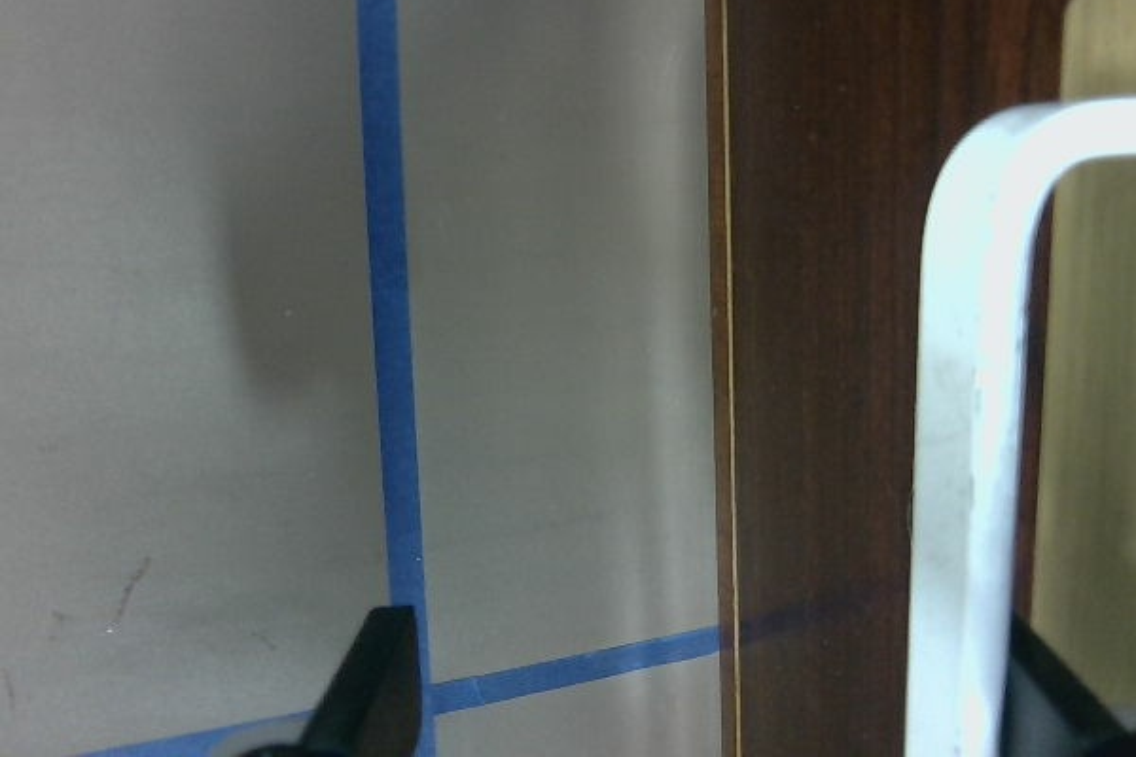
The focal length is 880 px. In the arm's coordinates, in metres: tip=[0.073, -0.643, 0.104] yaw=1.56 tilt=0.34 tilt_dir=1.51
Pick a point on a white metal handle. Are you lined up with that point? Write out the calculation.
White metal handle: pixel (994, 184)
Spot straight below the gripper: (532, 455)
Error right in the picture ≈ 0.030 m
Error up in the picture ≈ 0.078 m
Picture right, in the arm's axes = (cos(yaw), sin(yaw)) = (cos(1.56), sin(1.56)) = (0.011, 1.000)
Picture up, in the arm's axes = (-sin(yaw), cos(yaw)) = (-1.000, 0.011)
Move = error right × picture right + error up × picture up = 0.030 × (0.011, 1.000) + 0.078 × (-1.000, 0.011) = (-0.078, 0.031) m
Target = tip + move = (0.073, -0.643) + (-0.078, 0.031) = (-0.005, -0.612) m
Length of the move = √((-0.078)² + 0.031²) = 0.084 m
Lined up (within 0.02 m)? 0.084 ≥ 0.02, so no
